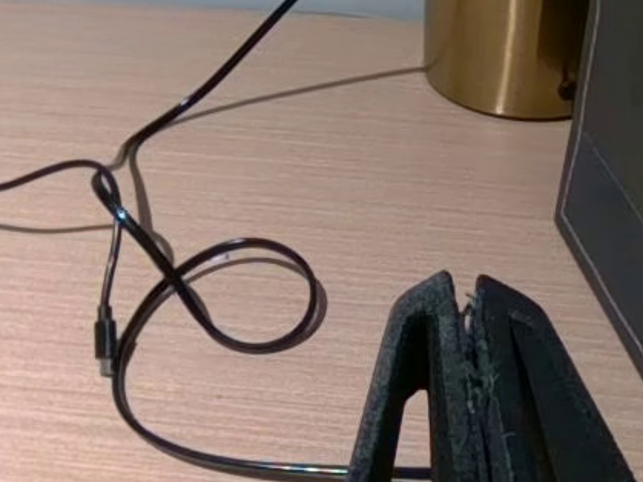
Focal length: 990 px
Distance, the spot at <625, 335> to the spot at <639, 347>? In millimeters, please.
They're about 13 millimeters apart.
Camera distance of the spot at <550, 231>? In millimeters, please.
That's 468 millimeters.
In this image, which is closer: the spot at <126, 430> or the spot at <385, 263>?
Closer: the spot at <126, 430>
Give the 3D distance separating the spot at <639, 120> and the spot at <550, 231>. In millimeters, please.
Around 107 millimeters.
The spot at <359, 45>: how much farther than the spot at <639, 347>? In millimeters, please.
The gap is 227 millimeters.
